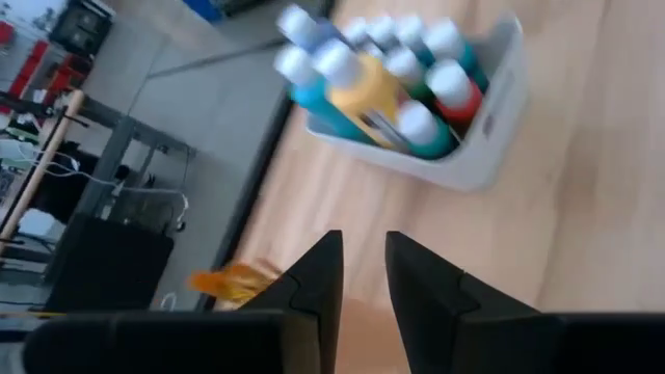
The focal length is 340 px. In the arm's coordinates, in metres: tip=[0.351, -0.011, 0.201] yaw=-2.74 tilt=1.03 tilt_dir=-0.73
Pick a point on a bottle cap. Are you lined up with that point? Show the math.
Bottle cap: at (449, 82)
Spot straight below the gripper: (508, 330)
Gap right in the picture: about 0.020 m (as if seen from straight overhead; perspective puts the point's pixel left of the landing spot)
Gap up in the picture: about 0.158 m
Picture right, in the arm's axes = (cos(yaw), sin(yaw)) = (cos(-2.74), sin(-2.74)) = (-0.920, -0.391)
Picture up, in the arm's axes = (-sin(yaw), cos(yaw)) = (0.391, -0.920)
Move = gap right * picture right + gap up * picture up = 0.020 * (-0.920, -0.391) + 0.158 * (0.391, -0.920) = (0.043, -0.153) m
Goal = tip + move = (0.351, -0.011) + (0.043, -0.153) = (0.394, -0.164) m
Distance to move = sqrt(0.043^2 + (-0.153)^2) = 0.159 m
Lined up (within 0.02 m)? 0.159 >= 0.02, so no
